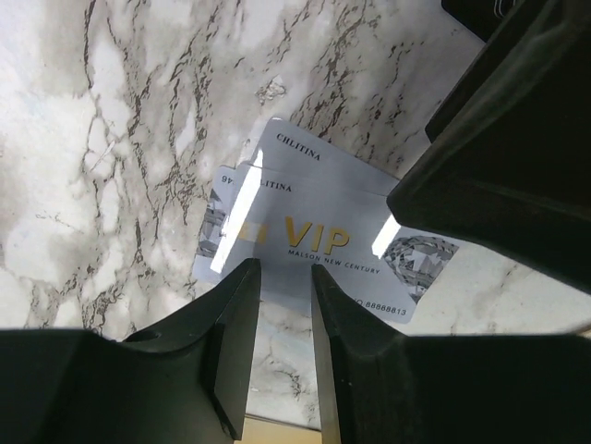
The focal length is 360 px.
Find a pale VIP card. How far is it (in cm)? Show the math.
Location: (292, 222)
Opposite edges: (225, 226), (436, 276)
Apparent size = sqrt((436 - 225)^2 + (276 - 226)^2) = 217 px
True size: about 9.1 cm
Distance from the camera = focal length * true size / apparent size = 360 * 9.1 / 217 = 15.1 cm
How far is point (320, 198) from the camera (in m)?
0.144
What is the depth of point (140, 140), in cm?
14.2
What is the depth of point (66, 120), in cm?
14.2
